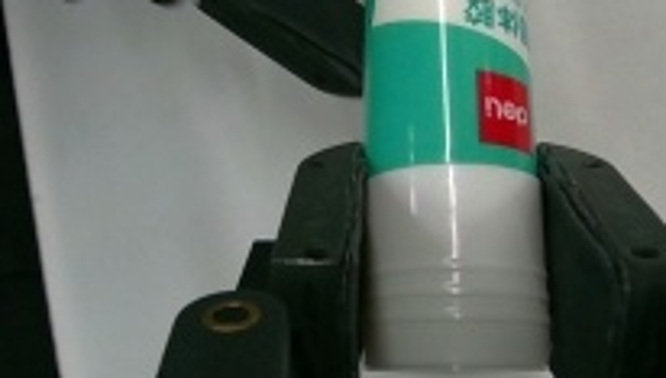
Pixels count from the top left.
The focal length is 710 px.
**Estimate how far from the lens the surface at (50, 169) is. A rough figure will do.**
21 cm

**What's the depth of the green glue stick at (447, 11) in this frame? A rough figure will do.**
8 cm

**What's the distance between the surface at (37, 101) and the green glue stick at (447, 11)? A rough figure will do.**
17 cm

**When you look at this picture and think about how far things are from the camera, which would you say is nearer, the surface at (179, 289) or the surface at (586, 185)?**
The surface at (586, 185)

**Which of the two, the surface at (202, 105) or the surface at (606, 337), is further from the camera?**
The surface at (202, 105)

